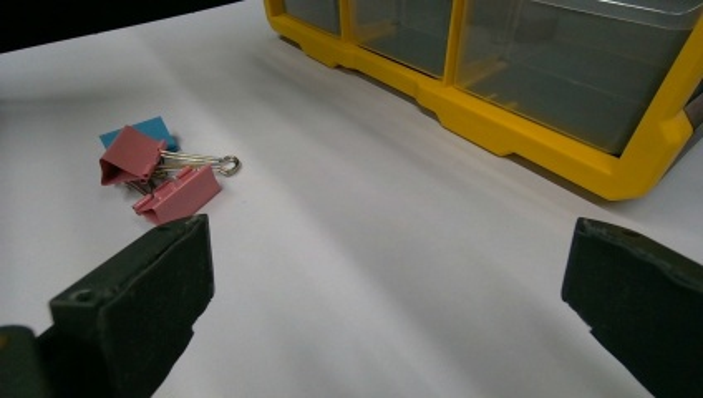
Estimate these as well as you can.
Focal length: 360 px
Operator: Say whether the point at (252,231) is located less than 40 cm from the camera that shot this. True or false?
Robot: true
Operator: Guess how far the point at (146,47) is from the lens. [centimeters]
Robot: 42.9
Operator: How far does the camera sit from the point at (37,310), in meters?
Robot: 0.171
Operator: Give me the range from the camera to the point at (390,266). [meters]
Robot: 0.176
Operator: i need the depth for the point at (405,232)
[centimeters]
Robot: 19.1
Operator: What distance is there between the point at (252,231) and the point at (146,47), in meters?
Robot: 0.360
